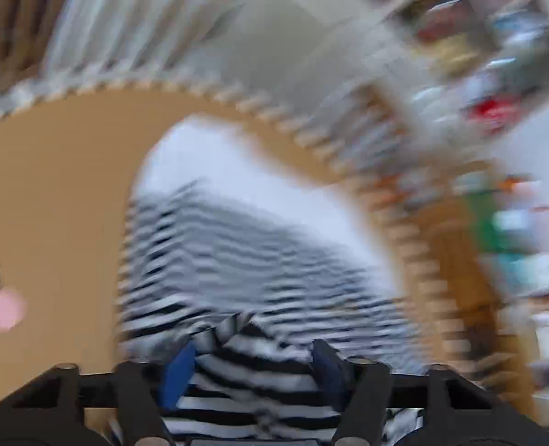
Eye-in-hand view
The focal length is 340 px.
Find the depth of the surface at [506, 137]. Use a full sentence.

The estimated depth of the surface at [506, 137] from the camera is 133.8 cm.

So how far away from us is the round wooden table at [21, 202] in this picture? Use a full sentence. Don't guess: give null if it isn't shown.

Seen from the camera, the round wooden table at [21, 202] lies at a depth of 21.6 cm.

Given the surface at [415, 80] and the surface at [313, 304], return the one closer to the camera. Use a full sentence.

Comparing how far the surface at [415, 80] and the surface at [313, 304] are from the camera, the nearer is the surface at [313, 304].

Find the black-and-white striped shirt. Give the pixel, then the depth in centimeters. Don't guess: give null if it isn't shown.

[250, 266], 33.0 cm

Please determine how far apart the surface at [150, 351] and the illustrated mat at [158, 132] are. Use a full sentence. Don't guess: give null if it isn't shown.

null

